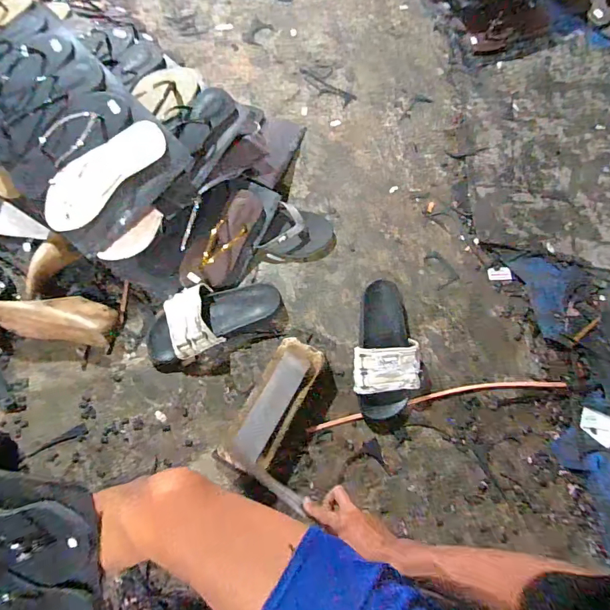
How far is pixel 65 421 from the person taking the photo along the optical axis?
28.27 inches

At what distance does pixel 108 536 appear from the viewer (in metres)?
0.48

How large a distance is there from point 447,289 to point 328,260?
245mm

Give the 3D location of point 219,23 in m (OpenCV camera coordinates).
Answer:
(-0.236, -0.774, 1.136)

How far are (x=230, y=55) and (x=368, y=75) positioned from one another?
14.31 inches

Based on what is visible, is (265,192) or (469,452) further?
(265,192)

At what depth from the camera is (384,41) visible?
112.3 cm

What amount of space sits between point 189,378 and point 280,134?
58.1cm

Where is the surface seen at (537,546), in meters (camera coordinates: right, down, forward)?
(0.374, 0.388, 0.666)

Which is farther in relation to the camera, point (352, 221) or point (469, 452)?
point (352, 221)

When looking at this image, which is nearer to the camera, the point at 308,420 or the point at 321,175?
the point at 308,420

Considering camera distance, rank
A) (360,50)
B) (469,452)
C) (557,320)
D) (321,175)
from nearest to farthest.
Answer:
(469,452)
(557,320)
(321,175)
(360,50)

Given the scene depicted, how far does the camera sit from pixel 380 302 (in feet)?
2.62

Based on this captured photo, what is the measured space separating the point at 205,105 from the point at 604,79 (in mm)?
1046

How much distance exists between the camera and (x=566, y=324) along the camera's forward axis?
79.7 cm

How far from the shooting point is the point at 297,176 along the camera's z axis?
0.94 metres

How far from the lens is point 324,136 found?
0.99 metres

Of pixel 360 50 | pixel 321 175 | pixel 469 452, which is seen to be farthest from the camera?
pixel 360 50

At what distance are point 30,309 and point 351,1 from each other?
1167mm

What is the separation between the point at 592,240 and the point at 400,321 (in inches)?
18.59

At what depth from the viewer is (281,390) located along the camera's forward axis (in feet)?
2.34

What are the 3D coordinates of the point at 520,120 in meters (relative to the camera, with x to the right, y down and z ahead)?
(0.526, -0.452, 1.012)

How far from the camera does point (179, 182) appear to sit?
767mm
